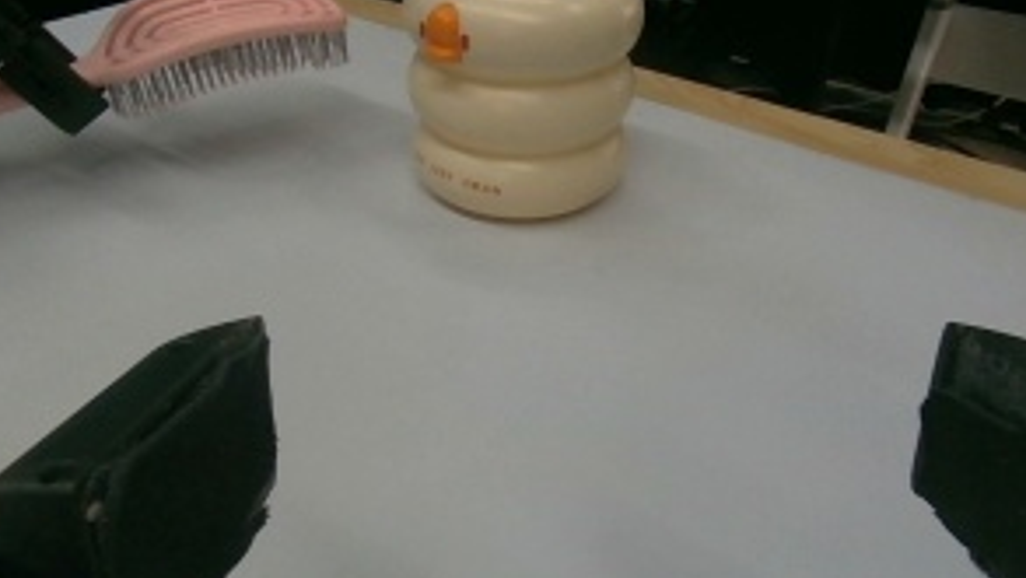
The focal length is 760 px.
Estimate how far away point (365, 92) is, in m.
0.462
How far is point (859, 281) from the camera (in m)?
0.316
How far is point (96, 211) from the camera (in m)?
0.346
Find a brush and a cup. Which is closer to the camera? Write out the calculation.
Brush: pixel (222, 29), depth ≈ 34.5 cm
Cup: pixel (520, 75), depth ≈ 29.8 cm
Depths: 29.8 < 34.5
Closer to the camera: cup
